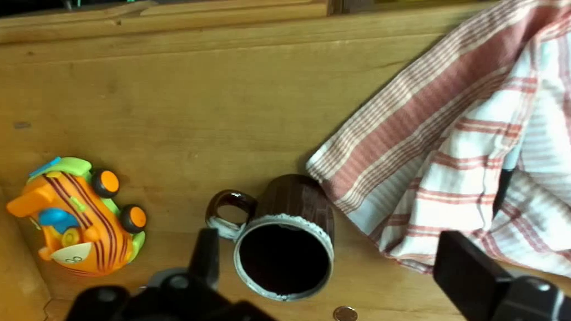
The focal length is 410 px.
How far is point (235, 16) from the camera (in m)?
0.316
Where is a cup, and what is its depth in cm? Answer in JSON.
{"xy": [296, 197], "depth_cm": 30.3}
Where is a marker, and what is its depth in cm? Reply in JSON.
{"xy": [503, 190], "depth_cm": 31.0}
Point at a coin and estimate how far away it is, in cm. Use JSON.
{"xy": [345, 315], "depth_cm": 42.8}
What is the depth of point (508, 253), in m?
0.332
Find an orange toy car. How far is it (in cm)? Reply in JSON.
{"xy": [85, 222], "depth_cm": 36.6}
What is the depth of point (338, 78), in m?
0.308
